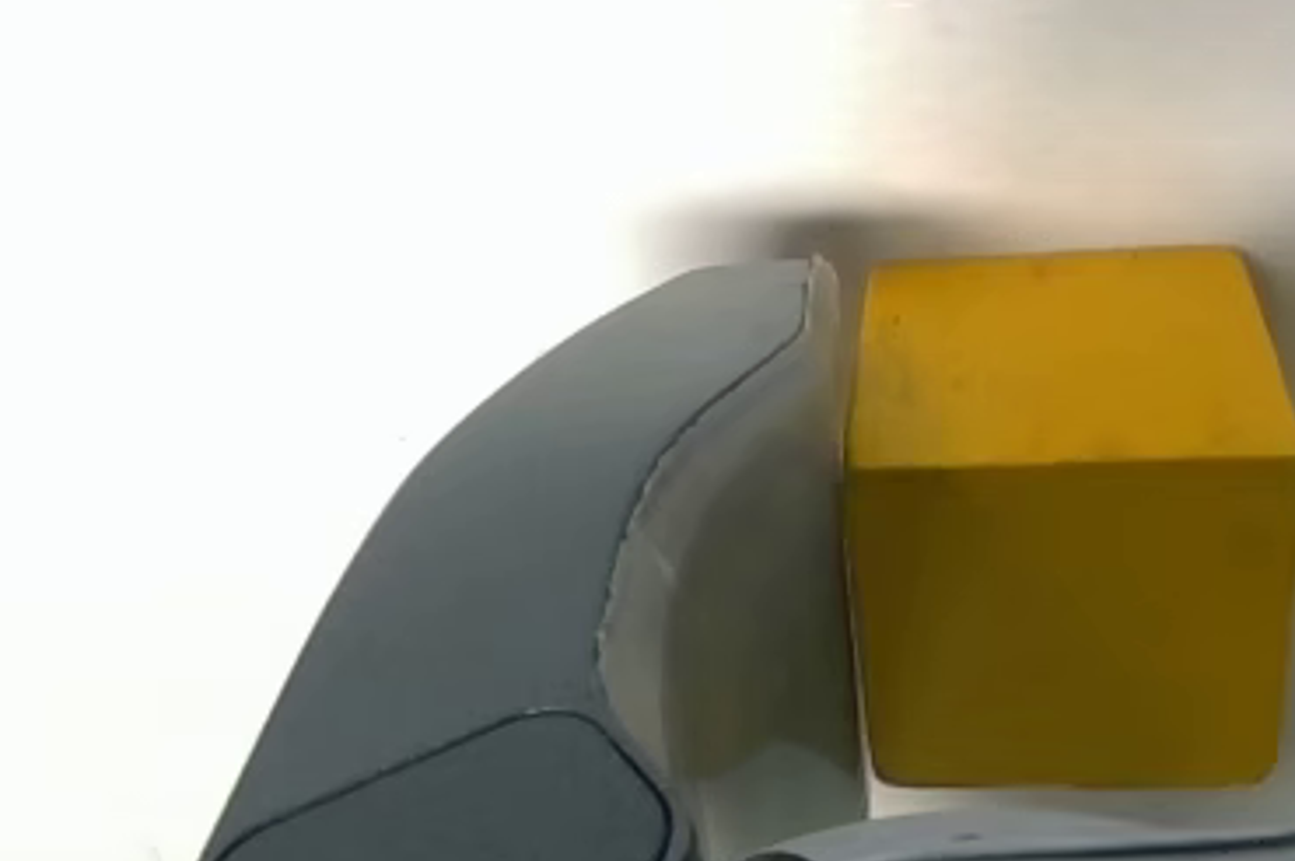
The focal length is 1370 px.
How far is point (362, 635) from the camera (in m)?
0.083
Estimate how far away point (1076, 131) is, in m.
0.141
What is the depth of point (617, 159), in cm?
14.8
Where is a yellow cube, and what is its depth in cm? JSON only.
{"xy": [1076, 442], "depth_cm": 11.5}
